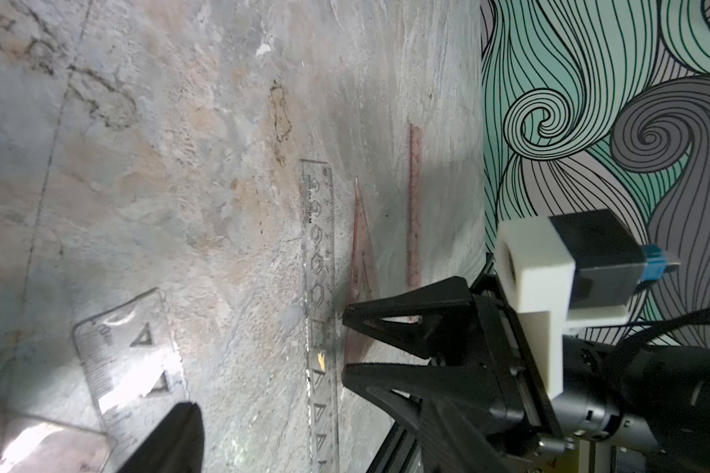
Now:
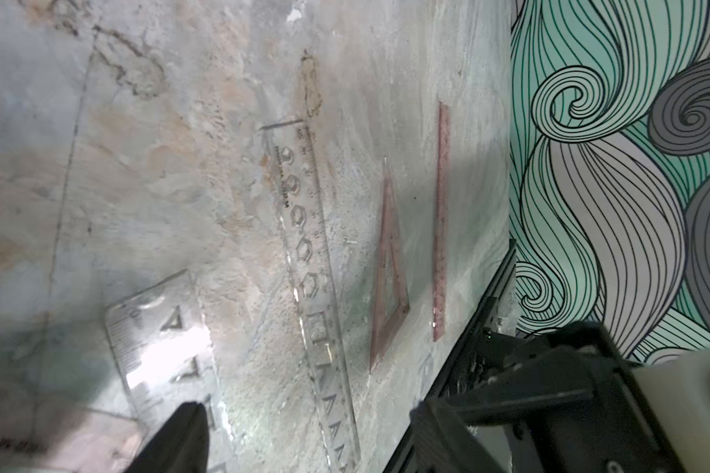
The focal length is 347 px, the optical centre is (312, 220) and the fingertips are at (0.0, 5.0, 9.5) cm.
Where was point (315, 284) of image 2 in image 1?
[286, 300]
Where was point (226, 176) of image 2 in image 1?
[197, 199]
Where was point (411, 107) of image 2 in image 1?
[381, 130]
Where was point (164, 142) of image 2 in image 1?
[135, 169]
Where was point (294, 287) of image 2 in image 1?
[264, 303]
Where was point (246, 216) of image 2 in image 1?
[216, 236]
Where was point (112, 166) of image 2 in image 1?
[84, 193]
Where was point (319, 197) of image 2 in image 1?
[289, 216]
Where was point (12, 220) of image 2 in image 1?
out of view
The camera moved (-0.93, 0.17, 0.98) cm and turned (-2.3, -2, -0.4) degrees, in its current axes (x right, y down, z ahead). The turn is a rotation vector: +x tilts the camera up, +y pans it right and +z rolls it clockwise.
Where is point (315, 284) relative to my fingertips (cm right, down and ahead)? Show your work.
In image 1: (286, 300)
Lens distortion: small
Without the rotation = (286, 300) rotated by (2.3, 2, 0.4) degrees = (298, 285)
Disparity in x = 298 − 315 = -17 px
Pixels from centre = 298 − 312 = -14 px
Depth = (focal length × move right − pixels from centre × move ahead) / disparity = (347 × (-0.93) − (-14) × 0.98) / (-17) = (-322.71 − (-13.72)) / (-17) = -308.99 / (-17) = 18.2 cm
Right of the camera ≈ 0.2 cm
Down from the camera ≈ 3.1 cm
From the fingertips = (right, down, depth) − fingertips = (0.2, 3.1, 18.2) − (0.0, 5.0, 9.5) = (0.2, -1.9, 8.7) cm
Between the fingers? no
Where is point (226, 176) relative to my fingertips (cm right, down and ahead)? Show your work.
In image 1: (197, 199)
Lens distortion: small
Without the rotation = (197, 199) rotated by (2.3, 2, 0.4) degrees = (210, 185)
Disparity in x = 210 − 226 = -16 px
Pixels from centre = 210 − 312 = -102 px
Depth = (focal length × move right − pixels from centre × move ahead) / disparity = (347 × (-0.93) − (-102) × 0.98) / (-16) = (-322.71 − (-99.96)) / (-16) = -222.75 / (-16) = 13.9 cm
Right of the camera = (x − centre x) × depth / focal length = (226 − 312) × 13.9 / 347 = -3.4 cm
Down from the camera = (y − centre y) × depth / focal length = (176 − 220) × 13.9 / 347 = -1.8 cm
From the fingertips = (right, down, depth) − fingertips = (-3.4, -1.8, 13.9) − (0.0, 5.0, 9.5) = (-3.4, -6.8, 4.4) cm
Between the fingers? no
